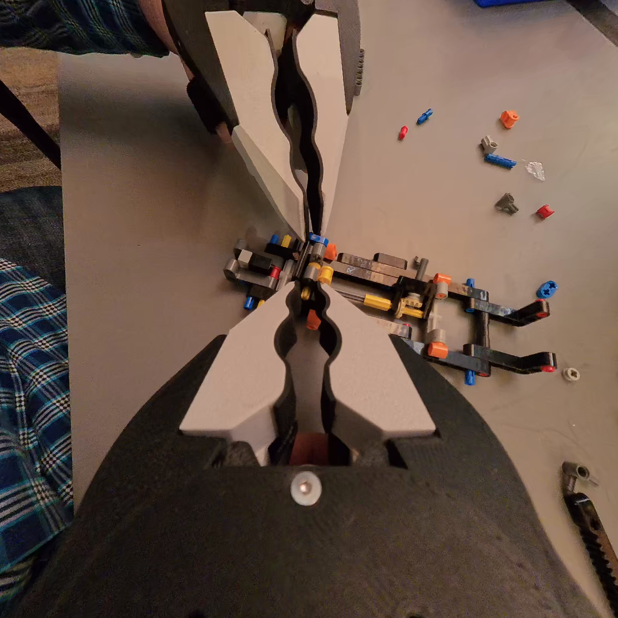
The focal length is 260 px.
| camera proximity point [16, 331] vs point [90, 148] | point [16, 331] |
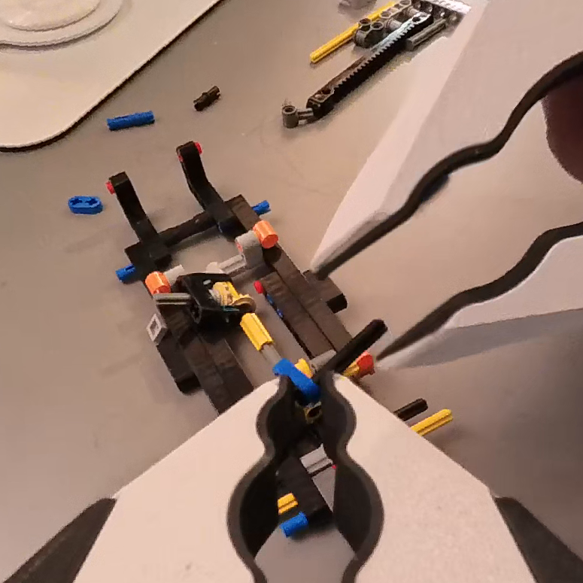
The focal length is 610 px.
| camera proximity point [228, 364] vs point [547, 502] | point [547, 502] |
